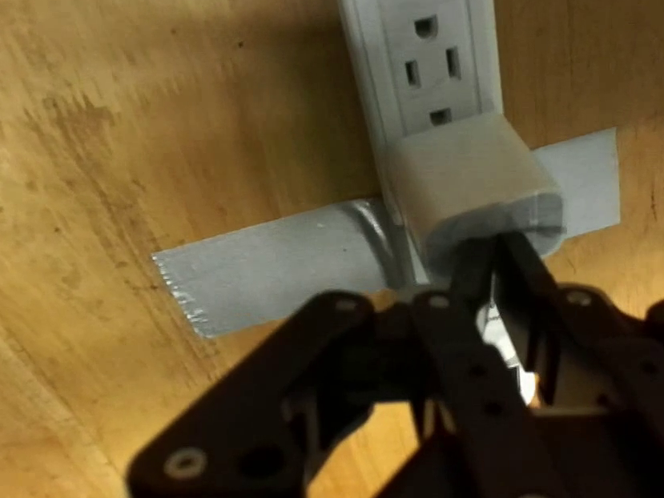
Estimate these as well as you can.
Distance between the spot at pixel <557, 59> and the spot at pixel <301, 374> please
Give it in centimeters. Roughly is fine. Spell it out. Seventeen centimetres.
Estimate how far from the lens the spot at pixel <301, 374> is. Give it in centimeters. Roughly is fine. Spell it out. Ten centimetres.
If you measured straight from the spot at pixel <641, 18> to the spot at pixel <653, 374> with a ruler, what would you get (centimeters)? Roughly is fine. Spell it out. Seventeen centimetres.
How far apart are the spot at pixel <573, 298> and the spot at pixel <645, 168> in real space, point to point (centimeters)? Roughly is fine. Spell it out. Fifteen centimetres.
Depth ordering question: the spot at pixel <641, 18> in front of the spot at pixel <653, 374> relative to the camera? No.
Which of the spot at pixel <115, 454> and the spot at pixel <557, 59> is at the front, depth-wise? The spot at pixel <557, 59>.
